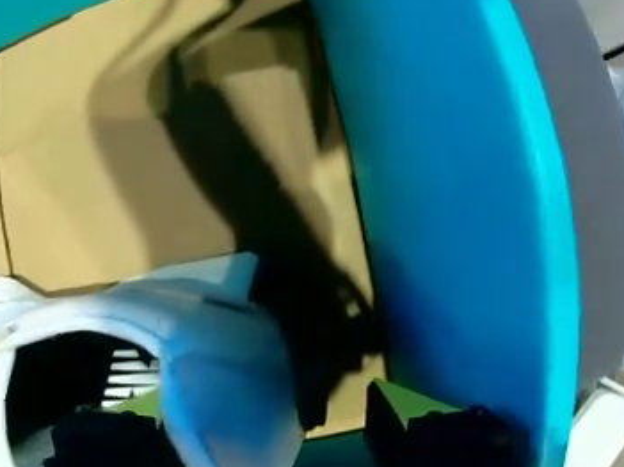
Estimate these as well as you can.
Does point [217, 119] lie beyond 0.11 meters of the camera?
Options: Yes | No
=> Yes
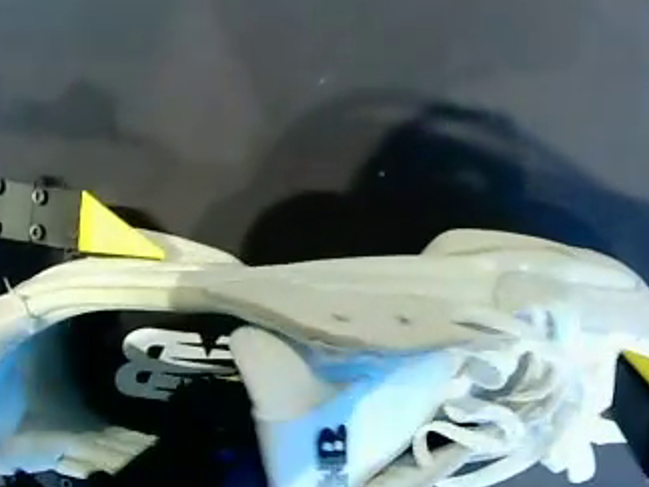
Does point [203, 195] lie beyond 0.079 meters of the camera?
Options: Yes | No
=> Yes
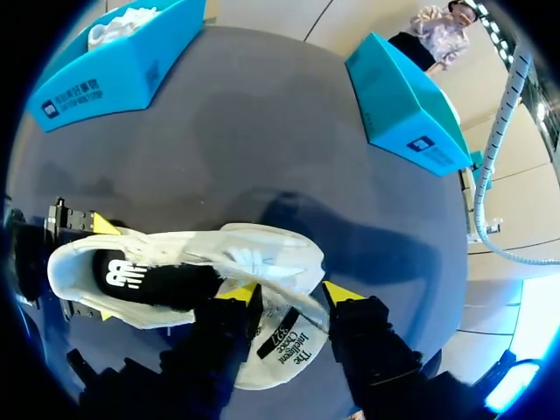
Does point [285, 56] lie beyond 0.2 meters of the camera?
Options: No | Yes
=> Yes
